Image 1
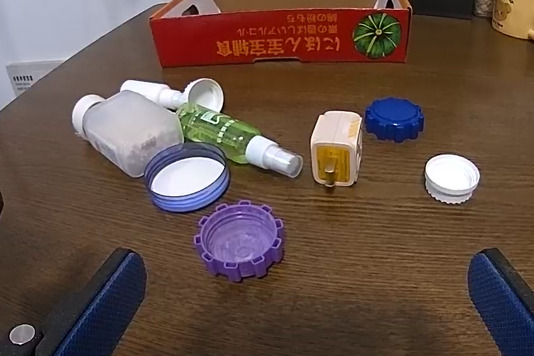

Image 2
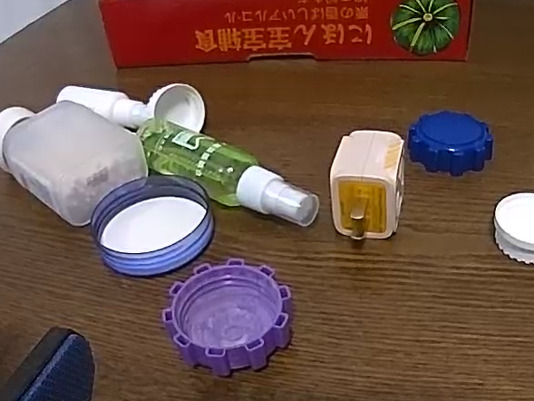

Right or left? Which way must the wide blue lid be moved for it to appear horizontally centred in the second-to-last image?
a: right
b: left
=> b: left
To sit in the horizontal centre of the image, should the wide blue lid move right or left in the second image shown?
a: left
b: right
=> a: left
